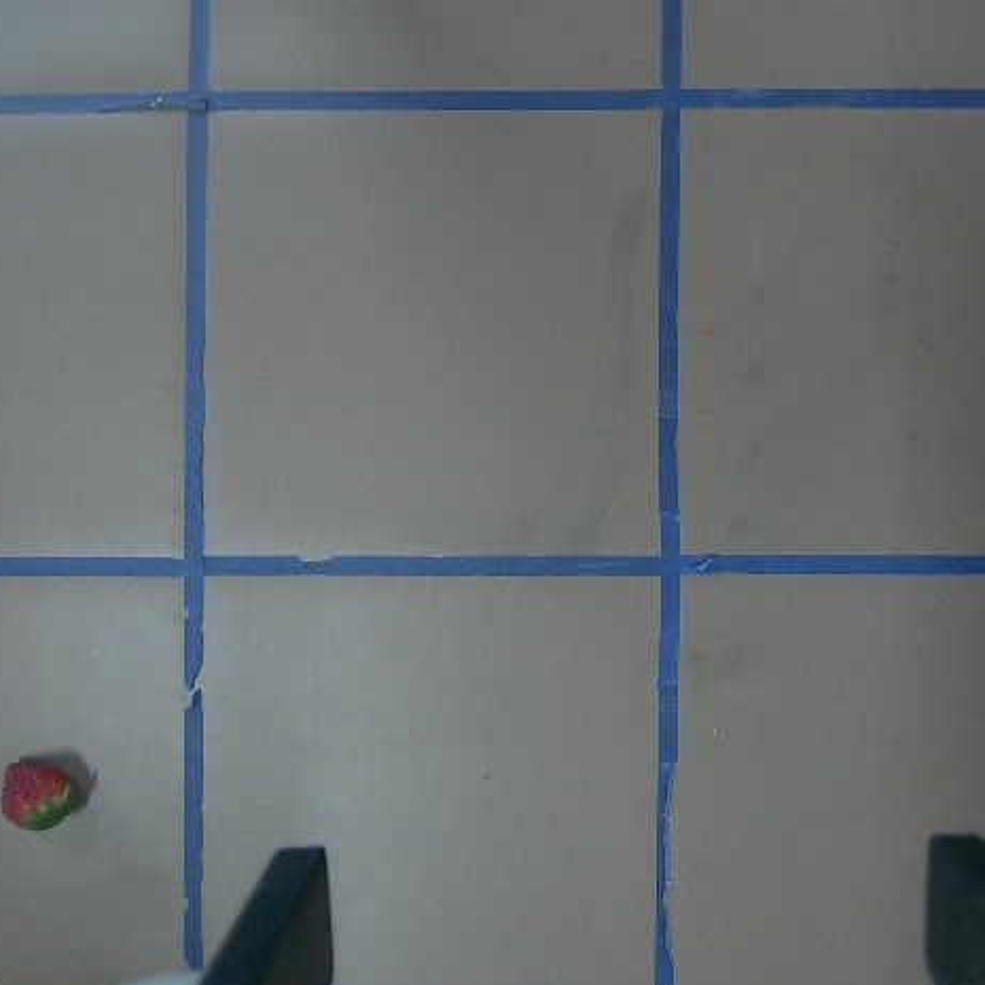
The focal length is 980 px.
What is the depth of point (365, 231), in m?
0.501
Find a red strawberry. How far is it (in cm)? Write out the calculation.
Location: (39, 789)
Opposite edges: (40, 763), (40, 829)
Size in the image = 829 - 763 = 66 px
Real size ≈ 3.2 cm
Distance from the camera = focal length * real size / size in the image = 980 * 3.2 / 66 = 47.5 cm
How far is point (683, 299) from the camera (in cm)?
50.0
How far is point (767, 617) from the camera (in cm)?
50.2
